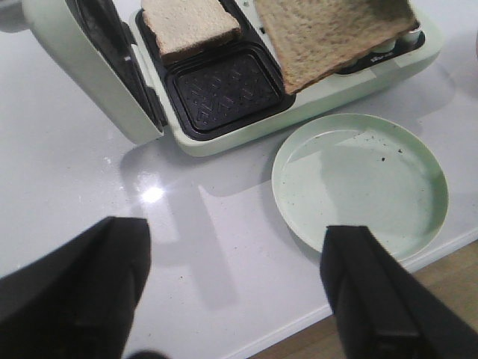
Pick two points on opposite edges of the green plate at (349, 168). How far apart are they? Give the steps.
True size ≈ 18.4 cm
Edge pixels: (272, 175), (448, 194)
Apparent size = sqrt((448 - 272)^2 + (194 - 175)^2) = 177 px
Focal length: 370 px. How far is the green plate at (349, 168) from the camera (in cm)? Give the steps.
Depth = focal length * true size / apparent size = 370 * 18.4 / 177 = 38.5 cm
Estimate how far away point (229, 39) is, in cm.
47.0
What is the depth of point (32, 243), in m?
0.411
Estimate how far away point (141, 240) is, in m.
0.103
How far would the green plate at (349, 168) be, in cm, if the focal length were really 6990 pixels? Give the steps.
Depth = focal length * true size / apparent size = 6990 * 18.4 / 177 = 726.6 cm
